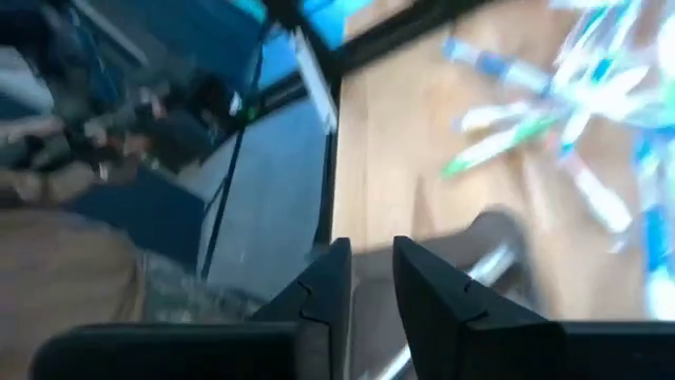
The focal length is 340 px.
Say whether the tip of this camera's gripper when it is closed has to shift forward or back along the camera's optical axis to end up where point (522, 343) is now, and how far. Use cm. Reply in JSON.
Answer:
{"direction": "back", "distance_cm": 6.7}

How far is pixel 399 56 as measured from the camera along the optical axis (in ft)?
1.677

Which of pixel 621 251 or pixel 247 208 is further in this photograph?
pixel 247 208

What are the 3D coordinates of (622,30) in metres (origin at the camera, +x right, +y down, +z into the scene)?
(0.261, -0.149, 0.315)

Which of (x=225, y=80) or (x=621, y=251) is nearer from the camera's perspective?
(x=621, y=251)

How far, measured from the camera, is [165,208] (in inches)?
79.39

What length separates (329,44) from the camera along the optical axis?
0.543 meters

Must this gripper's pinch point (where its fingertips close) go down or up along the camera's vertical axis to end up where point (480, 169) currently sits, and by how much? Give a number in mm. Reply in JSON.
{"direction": "up", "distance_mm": 39}

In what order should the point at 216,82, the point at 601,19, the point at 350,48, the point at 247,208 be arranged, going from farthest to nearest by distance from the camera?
the point at 247,208 → the point at 216,82 → the point at 350,48 → the point at 601,19

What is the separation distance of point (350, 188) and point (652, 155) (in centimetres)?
29.3

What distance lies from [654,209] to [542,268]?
0.087m

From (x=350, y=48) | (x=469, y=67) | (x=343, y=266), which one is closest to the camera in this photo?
(x=343, y=266)

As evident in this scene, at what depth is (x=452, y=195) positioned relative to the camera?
13.89 inches

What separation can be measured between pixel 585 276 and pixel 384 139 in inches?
10.45

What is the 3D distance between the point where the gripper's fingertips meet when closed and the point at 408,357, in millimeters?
219

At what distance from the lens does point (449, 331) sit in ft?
0.206

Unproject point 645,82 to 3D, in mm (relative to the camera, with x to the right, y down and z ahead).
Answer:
(253, -89, 282)

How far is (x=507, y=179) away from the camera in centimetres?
32.7

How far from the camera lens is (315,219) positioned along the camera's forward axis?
449 millimetres

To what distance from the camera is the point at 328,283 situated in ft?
0.235

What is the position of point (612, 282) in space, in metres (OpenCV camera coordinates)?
(0.197, 0.068, 0.247)

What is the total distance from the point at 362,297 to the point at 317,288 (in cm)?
29.8

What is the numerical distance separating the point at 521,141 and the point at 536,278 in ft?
0.439

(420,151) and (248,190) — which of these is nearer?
(420,151)

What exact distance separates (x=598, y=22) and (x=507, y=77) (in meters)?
0.090

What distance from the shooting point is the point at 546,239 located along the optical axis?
0.933ft

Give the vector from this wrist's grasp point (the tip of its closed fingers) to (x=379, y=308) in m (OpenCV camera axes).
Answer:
(0.024, 0.099, 0.226)
